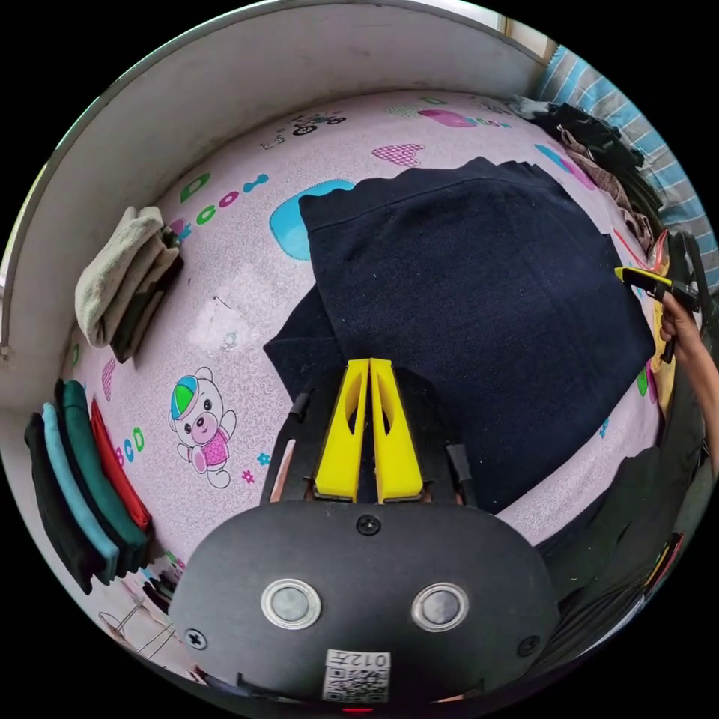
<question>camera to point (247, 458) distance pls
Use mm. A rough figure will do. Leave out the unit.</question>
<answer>240</answer>
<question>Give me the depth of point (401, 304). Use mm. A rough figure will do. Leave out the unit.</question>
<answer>231</answer>
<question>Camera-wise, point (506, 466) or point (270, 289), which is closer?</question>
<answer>point (506, 466)</answer>
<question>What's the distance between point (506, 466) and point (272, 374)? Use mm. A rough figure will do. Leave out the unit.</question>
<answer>304</answer>
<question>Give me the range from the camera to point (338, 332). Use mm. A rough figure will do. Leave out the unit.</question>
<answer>232</answer>
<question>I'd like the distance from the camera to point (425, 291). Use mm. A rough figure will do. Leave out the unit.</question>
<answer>231</answer>
